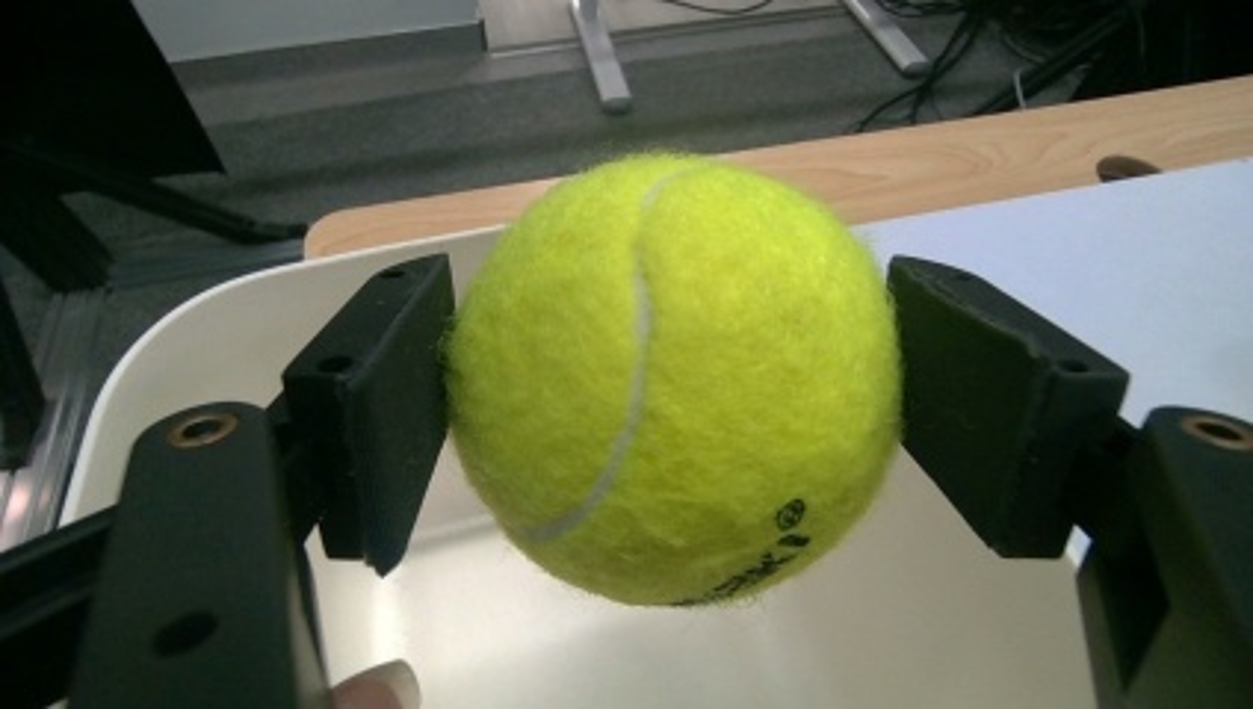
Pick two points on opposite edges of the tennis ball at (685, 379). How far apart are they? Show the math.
Actual size ~ 6.8 cm
Endpoints: (447, 379), (899, 379)
Size in the image = 899 - 447 = 452 px
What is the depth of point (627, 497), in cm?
8.3
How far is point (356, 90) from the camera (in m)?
1.55
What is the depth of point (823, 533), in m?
0.09
